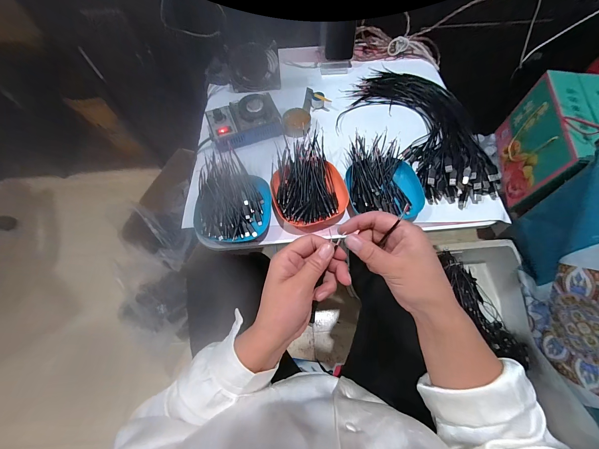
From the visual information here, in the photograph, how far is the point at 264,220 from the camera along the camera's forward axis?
499 mm

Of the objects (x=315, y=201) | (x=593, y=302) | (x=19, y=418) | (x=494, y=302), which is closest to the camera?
(x=315, y=201)

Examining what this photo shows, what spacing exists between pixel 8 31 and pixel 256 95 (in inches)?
30.50

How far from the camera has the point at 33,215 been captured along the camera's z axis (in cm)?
110.0

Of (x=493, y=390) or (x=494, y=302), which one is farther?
(x=494, y=302)

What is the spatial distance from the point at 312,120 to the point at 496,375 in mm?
546

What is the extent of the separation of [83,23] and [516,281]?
4.658 ft

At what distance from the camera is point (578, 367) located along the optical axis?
24.33 inches

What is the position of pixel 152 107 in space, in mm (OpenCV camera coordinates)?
(-497, -397, 893)

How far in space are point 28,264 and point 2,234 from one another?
0.164 m

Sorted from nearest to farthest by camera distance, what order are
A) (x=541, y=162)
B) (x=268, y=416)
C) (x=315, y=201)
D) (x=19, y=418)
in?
(x=268, y=416) < (x=315, y=201) < (x=541, y=162) < (x=19, y=418)

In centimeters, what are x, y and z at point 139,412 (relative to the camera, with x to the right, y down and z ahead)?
(-18.9, 22.3, 31.2)

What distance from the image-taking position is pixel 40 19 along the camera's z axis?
2.234ft

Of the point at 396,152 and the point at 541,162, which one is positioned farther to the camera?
the point at 541,162

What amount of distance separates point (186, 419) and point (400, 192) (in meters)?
0.477

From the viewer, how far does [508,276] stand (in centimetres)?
84.7

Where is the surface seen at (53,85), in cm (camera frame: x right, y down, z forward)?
(-87.3, -49.1, 93.5)

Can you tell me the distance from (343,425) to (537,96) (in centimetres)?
100.5

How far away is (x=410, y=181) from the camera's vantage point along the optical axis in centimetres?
51.6

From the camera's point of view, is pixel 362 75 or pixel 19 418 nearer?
pixel 362 75

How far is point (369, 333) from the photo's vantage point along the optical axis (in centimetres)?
45.9

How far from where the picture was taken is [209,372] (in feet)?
0.935

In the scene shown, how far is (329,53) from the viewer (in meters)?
0.670
